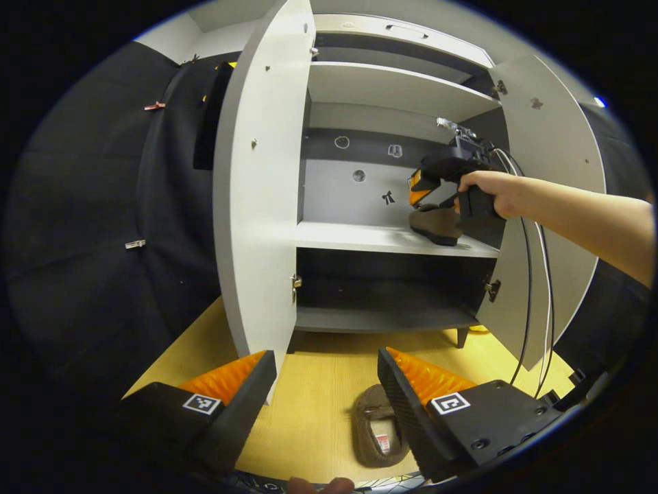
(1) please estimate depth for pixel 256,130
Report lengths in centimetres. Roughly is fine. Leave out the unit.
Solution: 15
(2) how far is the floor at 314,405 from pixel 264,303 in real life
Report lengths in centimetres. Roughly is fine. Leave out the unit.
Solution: 31
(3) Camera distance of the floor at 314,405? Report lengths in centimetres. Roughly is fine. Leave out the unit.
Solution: 33
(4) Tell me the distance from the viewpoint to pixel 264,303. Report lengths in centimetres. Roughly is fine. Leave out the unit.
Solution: 23
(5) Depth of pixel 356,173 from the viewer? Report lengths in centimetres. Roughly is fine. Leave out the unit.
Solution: 61
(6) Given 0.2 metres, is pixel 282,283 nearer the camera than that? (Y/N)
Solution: N.
